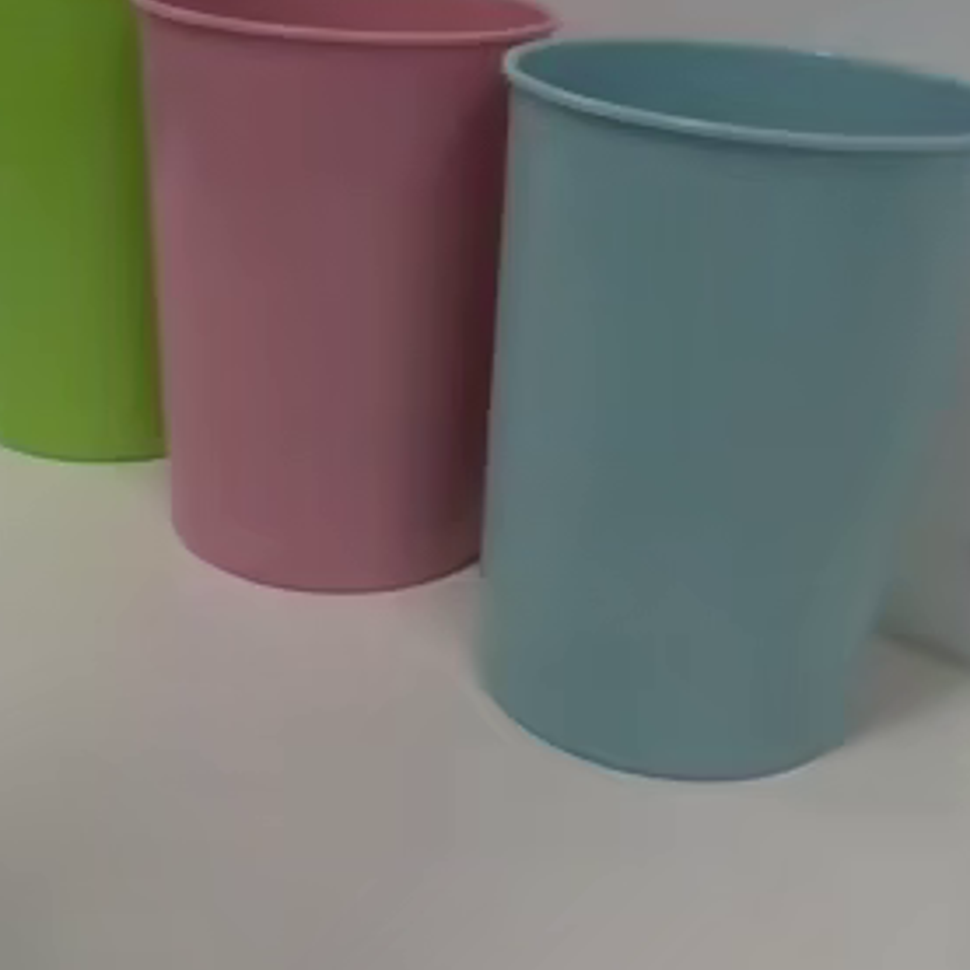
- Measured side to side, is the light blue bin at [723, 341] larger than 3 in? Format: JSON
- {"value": true}
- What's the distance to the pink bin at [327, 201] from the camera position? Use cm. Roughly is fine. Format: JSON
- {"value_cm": 49}
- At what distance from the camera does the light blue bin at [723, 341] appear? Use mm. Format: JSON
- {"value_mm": 400}
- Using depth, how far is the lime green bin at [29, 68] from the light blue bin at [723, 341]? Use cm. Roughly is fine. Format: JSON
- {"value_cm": 34}
